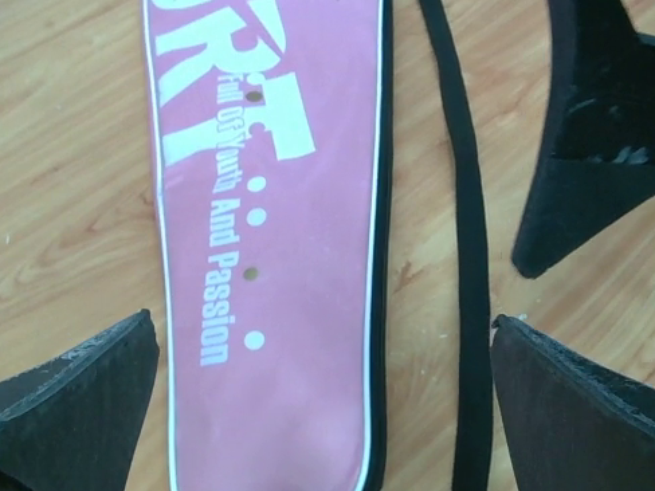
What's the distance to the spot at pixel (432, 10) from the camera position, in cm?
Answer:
About 49 cm from the camera.
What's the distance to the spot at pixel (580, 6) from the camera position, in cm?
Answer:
About 18 cm from the camera.
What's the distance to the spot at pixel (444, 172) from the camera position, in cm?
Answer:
About 39 cm from the camera.
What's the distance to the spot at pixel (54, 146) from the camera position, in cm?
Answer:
About 43 cm from the camera.
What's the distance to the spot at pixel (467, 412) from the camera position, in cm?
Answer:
About 30 cm from the camera.
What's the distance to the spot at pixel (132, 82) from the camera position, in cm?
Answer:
About 47 cm from the camera.
